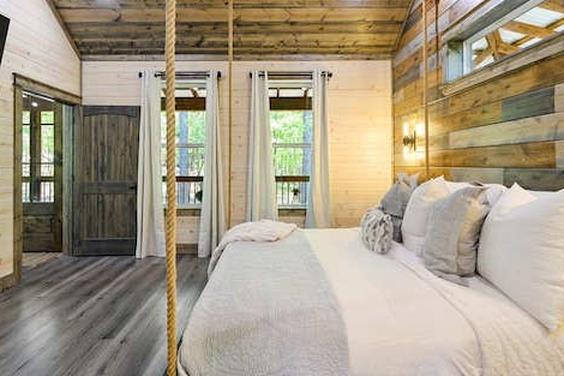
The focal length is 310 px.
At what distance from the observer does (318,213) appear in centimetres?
420

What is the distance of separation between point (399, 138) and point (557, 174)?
2.31 m

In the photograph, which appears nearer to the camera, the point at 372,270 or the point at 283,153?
the point at 372,270

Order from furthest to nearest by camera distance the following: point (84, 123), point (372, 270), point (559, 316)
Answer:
1. point (84, 123)
2. point (372, 270)
3. point (559, 316)

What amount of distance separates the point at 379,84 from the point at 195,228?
333cm

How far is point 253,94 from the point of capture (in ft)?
13.4

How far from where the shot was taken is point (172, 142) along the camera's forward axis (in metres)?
1.08

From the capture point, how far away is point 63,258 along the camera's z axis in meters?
3.94

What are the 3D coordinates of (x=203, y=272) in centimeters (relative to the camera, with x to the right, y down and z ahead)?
(-92, 94, 354)

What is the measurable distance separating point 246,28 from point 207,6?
550mm

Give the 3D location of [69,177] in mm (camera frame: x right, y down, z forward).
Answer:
(-2954, -161, 4024)

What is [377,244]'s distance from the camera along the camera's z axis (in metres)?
2.23

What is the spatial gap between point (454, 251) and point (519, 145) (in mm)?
1069

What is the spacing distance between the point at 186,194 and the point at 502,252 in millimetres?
3886

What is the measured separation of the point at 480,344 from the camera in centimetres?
128

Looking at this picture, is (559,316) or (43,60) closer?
(559,316)

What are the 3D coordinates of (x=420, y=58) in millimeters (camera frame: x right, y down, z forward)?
(1562, -1494, 3483)

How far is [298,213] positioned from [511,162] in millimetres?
2642

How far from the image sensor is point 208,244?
4122 mm

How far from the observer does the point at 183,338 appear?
1.23m

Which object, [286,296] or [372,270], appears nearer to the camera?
[286,296]

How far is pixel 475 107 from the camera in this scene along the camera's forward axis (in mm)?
2597

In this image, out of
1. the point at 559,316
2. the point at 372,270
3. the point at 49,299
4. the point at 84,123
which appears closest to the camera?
the point at 559,316
